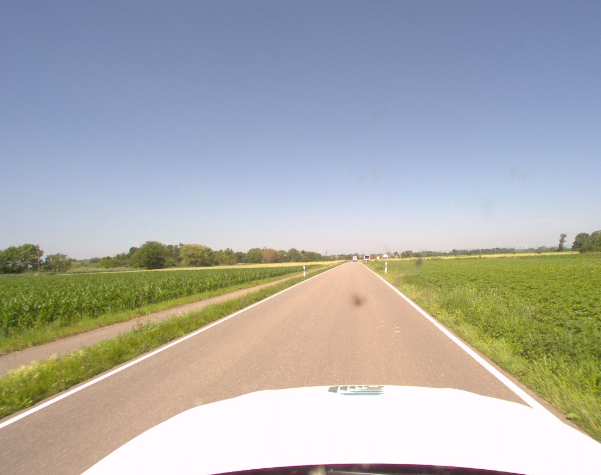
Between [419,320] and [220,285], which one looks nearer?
[419,320]

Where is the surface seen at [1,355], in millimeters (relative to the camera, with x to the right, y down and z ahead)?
(-6463, 2592, 8496)

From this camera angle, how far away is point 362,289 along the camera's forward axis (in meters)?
15.4

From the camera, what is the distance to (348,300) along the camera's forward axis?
11.7 metres

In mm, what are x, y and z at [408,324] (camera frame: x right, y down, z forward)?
(2439, 1914, 7290)

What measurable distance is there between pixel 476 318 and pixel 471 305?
1712mm

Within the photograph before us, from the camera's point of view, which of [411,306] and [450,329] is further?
[411,306]

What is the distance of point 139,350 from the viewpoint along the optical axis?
672 cm

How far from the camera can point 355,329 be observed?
6.95 meters

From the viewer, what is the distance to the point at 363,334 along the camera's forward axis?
656 cm

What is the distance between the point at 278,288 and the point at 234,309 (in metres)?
6.75

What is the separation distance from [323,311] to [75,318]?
8.40 metres

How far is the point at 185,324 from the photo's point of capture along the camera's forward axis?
28.6 ft

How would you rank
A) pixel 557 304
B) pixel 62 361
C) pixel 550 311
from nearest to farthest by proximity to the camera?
pixel 62 361 < pixel 550 311 < pixel 557 304

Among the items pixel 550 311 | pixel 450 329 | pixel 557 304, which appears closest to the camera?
pixel 450 329

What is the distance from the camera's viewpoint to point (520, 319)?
5798 millimetres

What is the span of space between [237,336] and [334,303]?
14.7 feet

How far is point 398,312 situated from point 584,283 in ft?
33.4

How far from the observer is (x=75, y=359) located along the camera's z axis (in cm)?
587

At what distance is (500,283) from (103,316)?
53.1ft

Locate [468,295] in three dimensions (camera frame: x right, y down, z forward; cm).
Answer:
(530, 178, 1000)

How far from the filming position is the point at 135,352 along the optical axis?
21.6 feet
